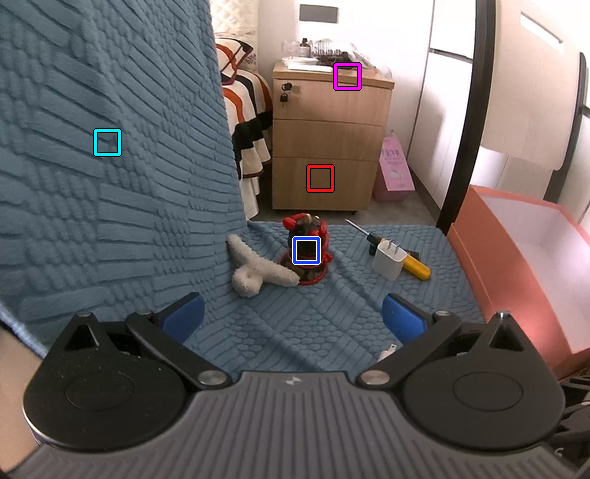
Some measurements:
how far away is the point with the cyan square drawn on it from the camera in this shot 14.3 cm
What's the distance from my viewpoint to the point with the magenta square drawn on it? 83.8 cm
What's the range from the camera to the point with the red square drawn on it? 111.5 cm
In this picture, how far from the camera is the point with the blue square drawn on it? 39.6 cm
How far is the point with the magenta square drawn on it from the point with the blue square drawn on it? 73.5 cm
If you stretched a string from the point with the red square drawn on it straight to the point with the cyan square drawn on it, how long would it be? 101.0 cm
